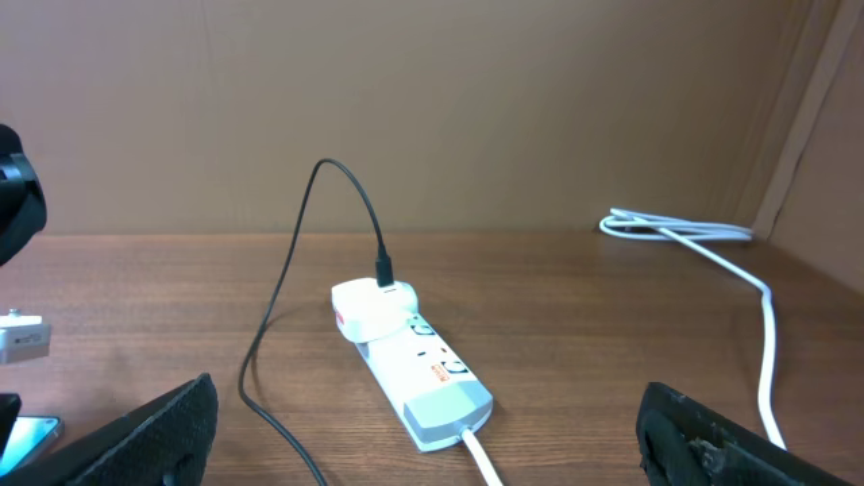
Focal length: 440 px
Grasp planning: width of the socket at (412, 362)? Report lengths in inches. ~2.6 in
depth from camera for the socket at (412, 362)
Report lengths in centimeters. ~35.0 cm
